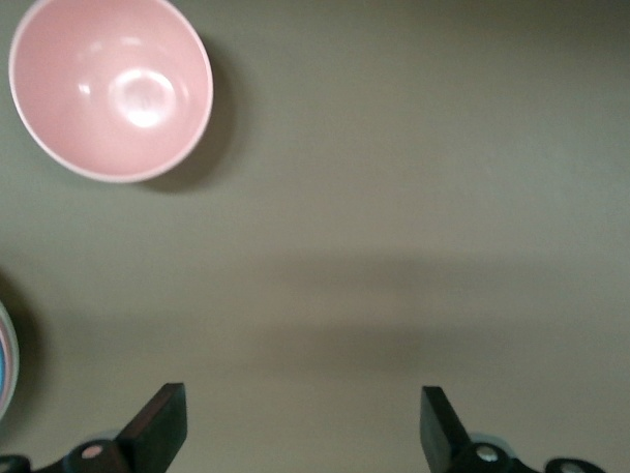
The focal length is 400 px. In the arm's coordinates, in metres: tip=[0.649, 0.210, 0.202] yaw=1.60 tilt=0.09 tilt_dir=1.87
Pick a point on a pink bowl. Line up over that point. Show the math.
Pink bowl: pixel (108, 84)
Going straight down, the gripper lands at: (300, 295)
Error right in the image: about -0.148 m
Error up in the image: about 0.177 m
Image right, in the arm's axes = (cos(yaw), sin(yaw)) = (cos(1.60), sin(1.60)) = (-0.029, 1.000)
Image up, in the arm's axes = (-sin(yaw), cos(yaw)) = (-1.000, -0.029)
Move = error right * image right + error up * image up = -0.148 * (-0.029, 1.000) + 0.177 * (-1.000, -0.029) = (-0.173, -0.153) m
New position = tip + move = (0.649, 0.210) + (-0.173, -0.153) = (0.476, 0.057) m
Length of the move = sqrt((-0.173)^2 + (-0.153)^2) = 0.231 m
Lined up before moving (within 0.02 m)? 0.231 >= 0.02, so no
